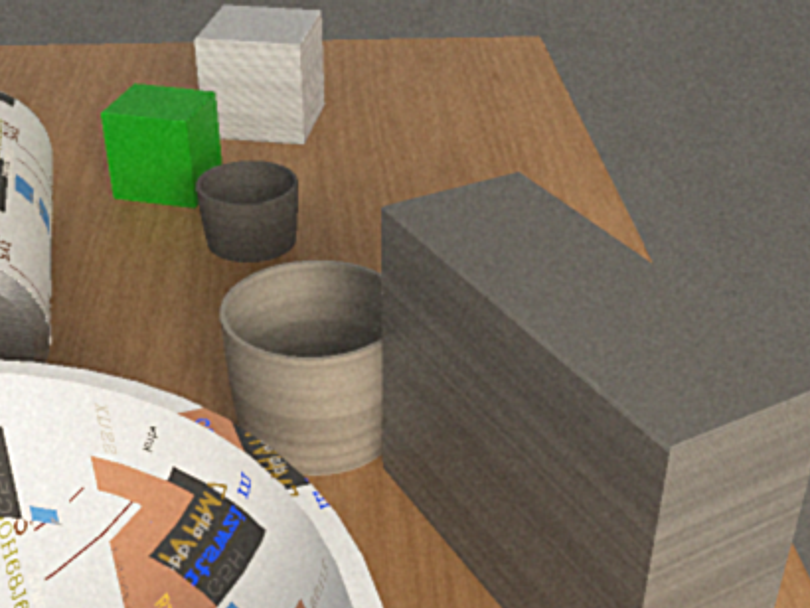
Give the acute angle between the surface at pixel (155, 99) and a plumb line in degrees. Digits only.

90

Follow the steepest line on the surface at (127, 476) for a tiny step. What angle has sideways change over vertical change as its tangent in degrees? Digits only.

29

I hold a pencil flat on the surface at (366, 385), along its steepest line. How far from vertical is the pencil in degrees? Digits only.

2

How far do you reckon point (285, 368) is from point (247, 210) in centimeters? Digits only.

12.0

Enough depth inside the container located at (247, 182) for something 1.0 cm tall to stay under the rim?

yes

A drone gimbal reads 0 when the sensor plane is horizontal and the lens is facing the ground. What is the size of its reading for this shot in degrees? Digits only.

58

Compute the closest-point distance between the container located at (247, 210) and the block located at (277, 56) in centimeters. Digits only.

6.7

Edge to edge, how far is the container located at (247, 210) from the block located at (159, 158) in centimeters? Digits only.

1.7

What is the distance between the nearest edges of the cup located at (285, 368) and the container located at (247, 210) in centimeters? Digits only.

7.1

